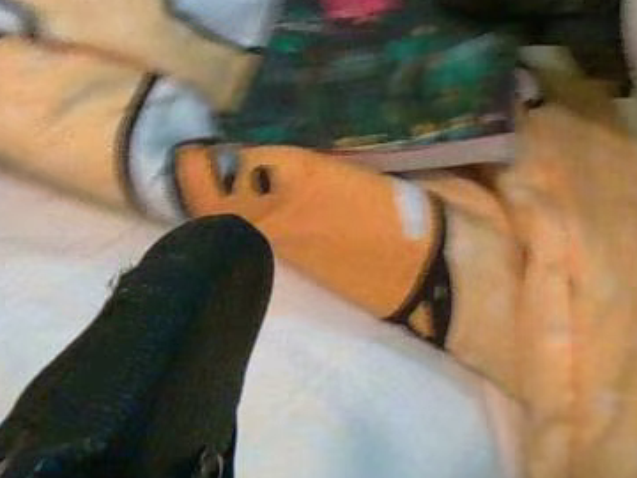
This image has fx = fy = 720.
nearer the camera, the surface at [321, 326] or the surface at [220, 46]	the surface at [321, 326]
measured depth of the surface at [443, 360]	29 cm
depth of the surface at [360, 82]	32 cm
